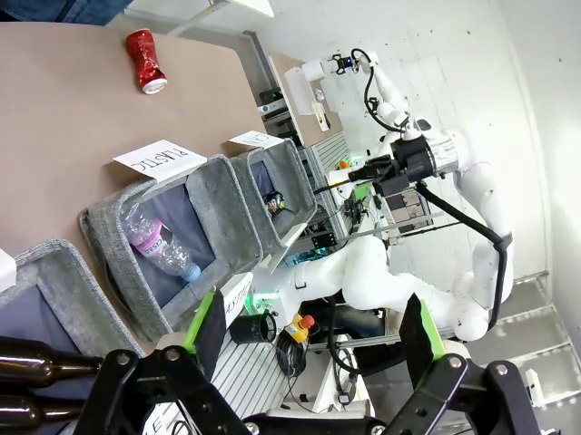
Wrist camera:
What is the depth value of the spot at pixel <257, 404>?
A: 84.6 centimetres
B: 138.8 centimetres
A
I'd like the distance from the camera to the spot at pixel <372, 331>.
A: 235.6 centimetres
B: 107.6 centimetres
A
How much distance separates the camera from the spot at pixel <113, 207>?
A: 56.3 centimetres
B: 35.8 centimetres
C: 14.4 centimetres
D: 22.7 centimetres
B
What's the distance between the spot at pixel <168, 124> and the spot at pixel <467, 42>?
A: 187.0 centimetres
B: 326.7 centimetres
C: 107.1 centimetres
B
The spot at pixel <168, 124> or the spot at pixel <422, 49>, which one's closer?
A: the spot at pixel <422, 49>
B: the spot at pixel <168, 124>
B
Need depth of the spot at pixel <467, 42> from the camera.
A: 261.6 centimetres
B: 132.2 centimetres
A
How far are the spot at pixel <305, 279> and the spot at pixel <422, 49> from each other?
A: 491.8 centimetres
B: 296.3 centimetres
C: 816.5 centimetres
B
